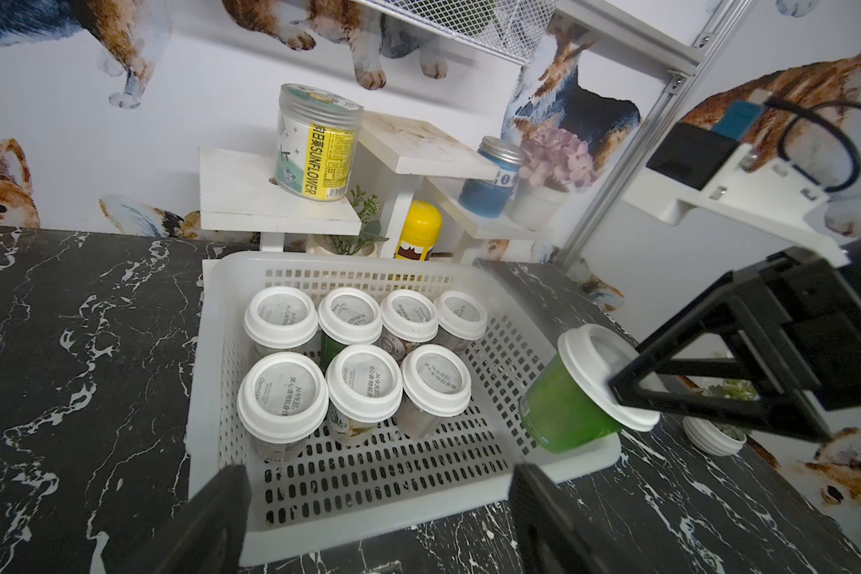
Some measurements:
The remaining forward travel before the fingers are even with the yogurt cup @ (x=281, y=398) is 14 cm.
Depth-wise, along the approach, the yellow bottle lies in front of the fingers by 41 cm.
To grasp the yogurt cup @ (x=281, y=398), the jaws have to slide left.
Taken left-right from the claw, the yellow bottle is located 6 cm to the right.
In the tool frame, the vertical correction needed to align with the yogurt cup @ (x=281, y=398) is 10 cm down.
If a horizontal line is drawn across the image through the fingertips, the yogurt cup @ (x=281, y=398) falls above it.
